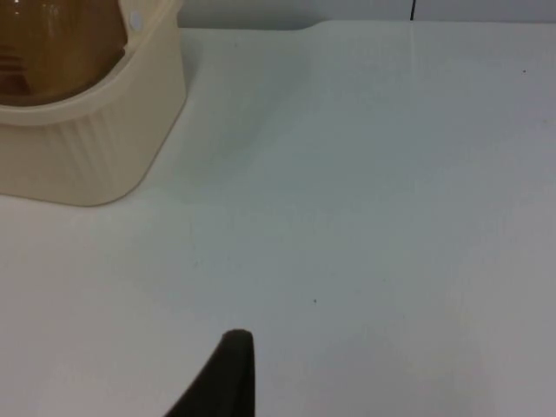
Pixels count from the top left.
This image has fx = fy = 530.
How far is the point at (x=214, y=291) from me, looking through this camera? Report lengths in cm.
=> 44.8 centimetres
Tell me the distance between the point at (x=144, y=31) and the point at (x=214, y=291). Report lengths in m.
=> 0.238 metres
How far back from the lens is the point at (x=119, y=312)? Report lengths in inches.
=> 17.3 inches
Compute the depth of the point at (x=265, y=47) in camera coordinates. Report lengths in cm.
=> 69.5 centimetres
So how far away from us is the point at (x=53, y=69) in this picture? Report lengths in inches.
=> 15.9 inches
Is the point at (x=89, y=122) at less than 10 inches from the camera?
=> nope
